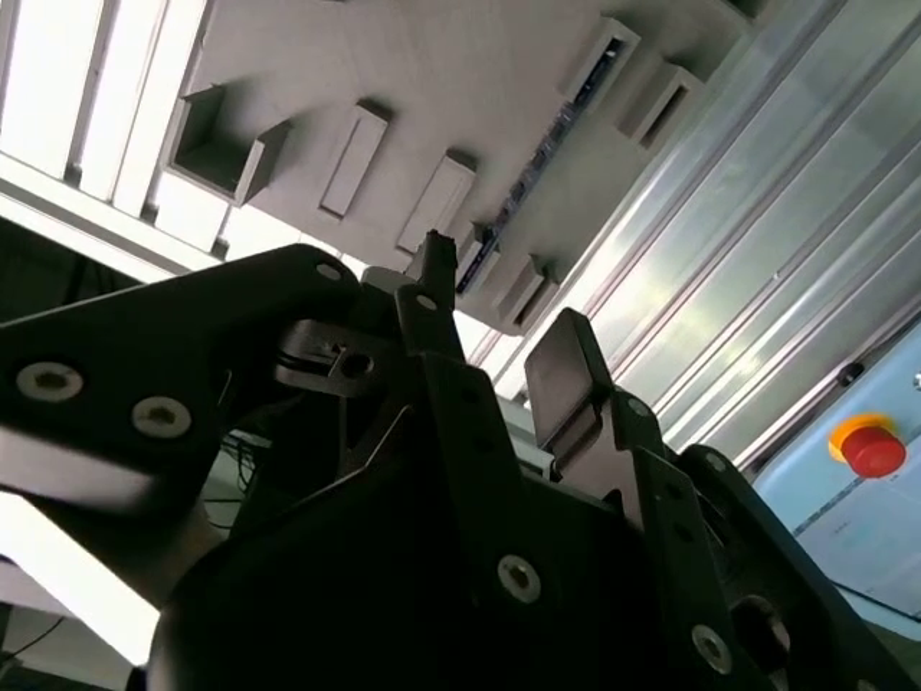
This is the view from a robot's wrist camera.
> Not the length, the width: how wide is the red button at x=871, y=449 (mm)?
27 millimetres
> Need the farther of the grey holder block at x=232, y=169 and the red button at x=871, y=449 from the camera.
The red button
